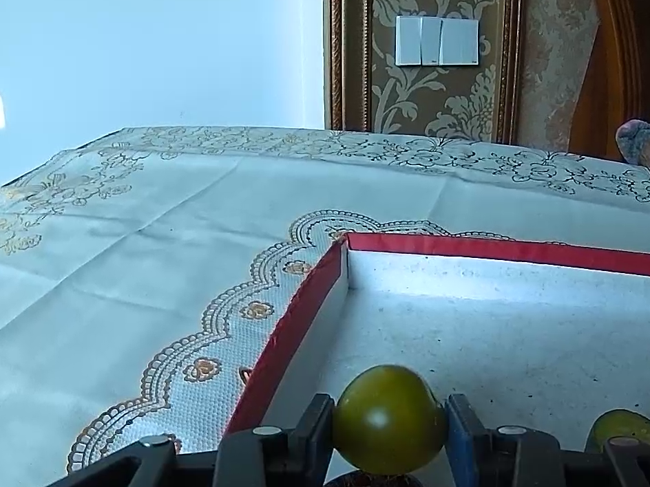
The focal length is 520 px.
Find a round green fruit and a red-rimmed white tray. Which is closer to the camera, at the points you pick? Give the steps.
Round green fruit: at (389, 422), depth ≈ 13.4 cm
Red-rimmed white tray: at (550, 336), depth ≈ 25.2 cm
Comparison: 13.4 < 25.2
Closer: round green fruit
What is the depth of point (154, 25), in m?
0.68
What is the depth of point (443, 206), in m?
0.40
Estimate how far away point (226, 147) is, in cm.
54.9
